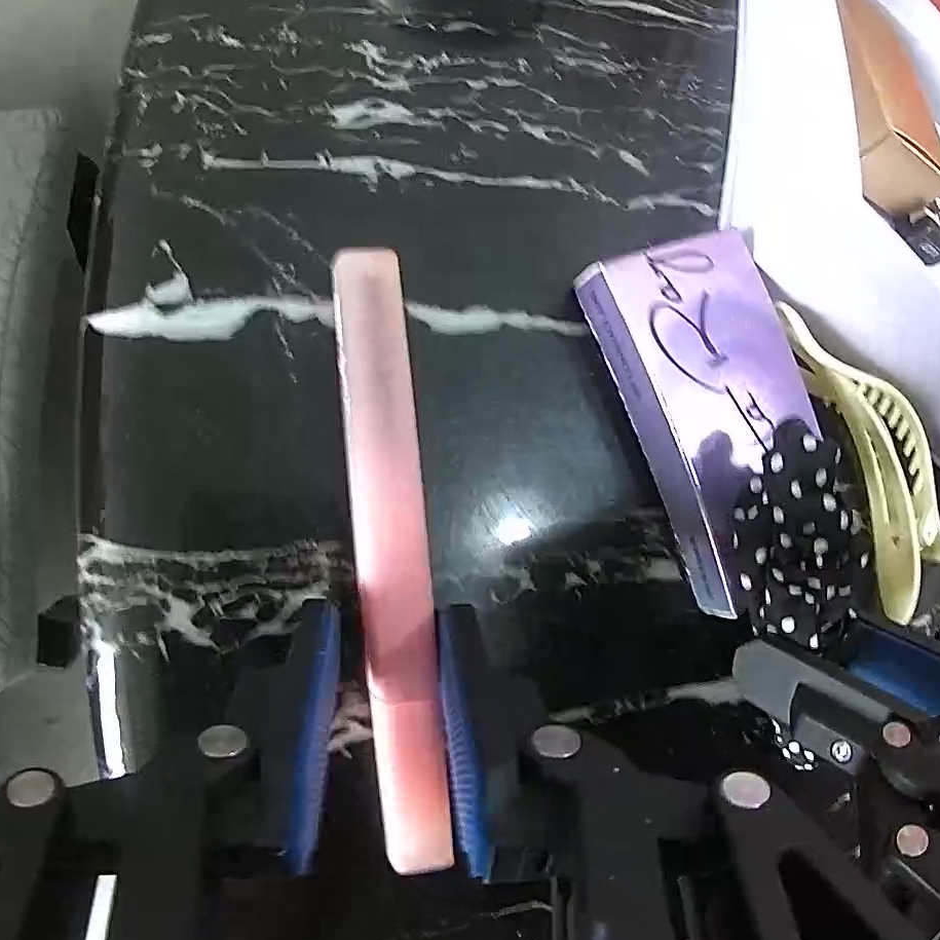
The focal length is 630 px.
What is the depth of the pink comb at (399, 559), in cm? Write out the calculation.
Actual size ≈ 1.5 cm
Endpoints: (355, 564), (429, 557)
Size in the image = √((429 - 355)² + (564 - 557)²) = 74 px
Distance = focal length · actual size / size in the image = 630 · 1.5 / 74 = 12.8 cm
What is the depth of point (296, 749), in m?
0.08
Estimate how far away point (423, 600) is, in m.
0.12
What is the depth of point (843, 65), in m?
0.11
